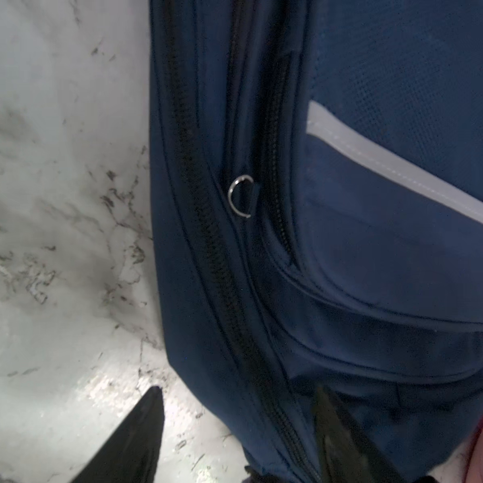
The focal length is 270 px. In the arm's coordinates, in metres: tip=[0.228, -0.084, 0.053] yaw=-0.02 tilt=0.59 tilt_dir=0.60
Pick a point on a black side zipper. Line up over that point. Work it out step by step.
Black side zipper: pixel (192, 166)
Spot straight below the gripper: (189, 341)
Offset right in the picture: about -0.004 m
Offset up in the picture: about 0.076 m
Picture right, in the arm's axes = (cos(yaw), sin(yaw)) = (cos(-0.02), sin(-0.02)) = (1.000, -0.020)
Picture up, in the arm's axes = (-sin(yaw), cos(yaw)) = (0.020, 1.000)
Move = offset right * picture right + offset up * picture up = -0.004 * (1.000, -0.020) + 0.076 * (0.020, 1.000) = (-0.002, 0.076) m
Target = tip + move = (0.228, -0.084) + (-0.002, 0.076) = (0.226, -0.008) m
Distance to move = sqrt((-0.002)^2 + 0.076^2) = 0.076 m
Lined up before the move (within 0.02 m)? 0.076 >= 0.02, so no
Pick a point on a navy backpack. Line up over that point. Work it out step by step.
Navy backpack: pixel (367, 135)
Spot straight below the gripper: (189, 341)
Offset right in the picture: about 0.071 m
Offset up in the picture: about 0.090 m
Picture right, in the arm's axes = (cos(yaw), sin(yaw)) = (cos(-0.02), sin(-0.02)) = (1.000, -0.020)
Picture up, in the arm's axes = (-sin(yaw), cos(yaw)) = (0.020, 1.000)
Move = offset right * picture right + offset up * picture up = 0.071 * (1.000, -0.020) + 0.090 * (0.020, 1.000) = (0.073, 0.089) m
Target = tip + move = (0.228, -0.084) + (0.073, 0.089) = (0.301, 0.005) m
Distance to move = sqrt(0.073^2 + 0.089^2) = 0.115 m
Lined up before the move (within 0.02 m)? 0.115 >= 0.02, so no
